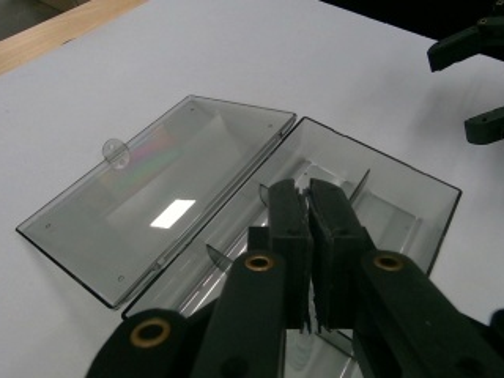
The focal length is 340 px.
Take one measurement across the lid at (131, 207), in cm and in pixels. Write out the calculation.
Physical size ~ 20.1 cm
Edge pixels: (66, 270), (241, 104)
Size in pixels = sqrt((241 - 66)**2 + (270 - 104)**2) = 241 px
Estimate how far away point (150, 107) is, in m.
0.323
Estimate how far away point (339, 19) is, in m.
0.435
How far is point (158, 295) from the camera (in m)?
0.187
